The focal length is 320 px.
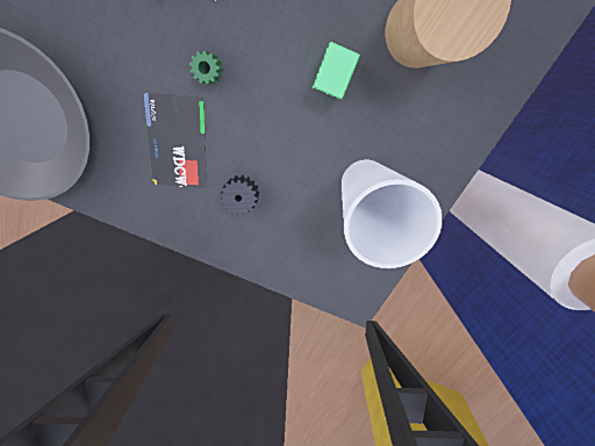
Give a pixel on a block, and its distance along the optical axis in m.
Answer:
[336,70], 0.247 m

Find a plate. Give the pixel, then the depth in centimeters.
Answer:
(37, 124), 29.9 centimeters

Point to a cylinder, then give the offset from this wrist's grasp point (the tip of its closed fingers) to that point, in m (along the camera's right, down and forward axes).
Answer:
[443, 29], offset (0.101, -0.155, 0.098)

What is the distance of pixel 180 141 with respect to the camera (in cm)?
30.6

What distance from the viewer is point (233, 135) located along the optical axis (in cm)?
30.4

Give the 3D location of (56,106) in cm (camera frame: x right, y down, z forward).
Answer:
(-22.0, -10.7, 29.3)

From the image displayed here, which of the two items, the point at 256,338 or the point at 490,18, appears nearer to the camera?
the point at 490,18

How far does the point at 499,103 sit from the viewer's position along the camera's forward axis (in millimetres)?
289

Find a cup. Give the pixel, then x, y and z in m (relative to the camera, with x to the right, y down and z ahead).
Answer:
(387, 215), at (0.081, -0.007, 0.287)

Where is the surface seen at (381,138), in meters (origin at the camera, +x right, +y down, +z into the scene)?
(0.080, -0.080, 0.303)

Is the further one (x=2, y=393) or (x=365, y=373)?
(x=365, y=373)

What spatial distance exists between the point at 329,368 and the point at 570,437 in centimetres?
104.7

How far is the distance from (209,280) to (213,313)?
0.349 feet

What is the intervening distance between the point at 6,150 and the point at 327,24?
32.3cm

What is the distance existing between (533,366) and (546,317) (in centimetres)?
6.6

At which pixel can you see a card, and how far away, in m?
(177, 139), 0.306 m

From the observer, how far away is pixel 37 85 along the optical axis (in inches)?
11.26

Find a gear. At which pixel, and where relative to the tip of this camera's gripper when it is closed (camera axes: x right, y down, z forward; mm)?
(242,189), offset (-43, -64, 200)

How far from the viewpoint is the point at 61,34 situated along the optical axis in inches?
10.78

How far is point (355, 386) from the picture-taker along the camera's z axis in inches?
53.17

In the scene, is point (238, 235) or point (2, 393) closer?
point (238, 235)

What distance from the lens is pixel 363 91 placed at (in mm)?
287

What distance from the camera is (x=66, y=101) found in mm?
284
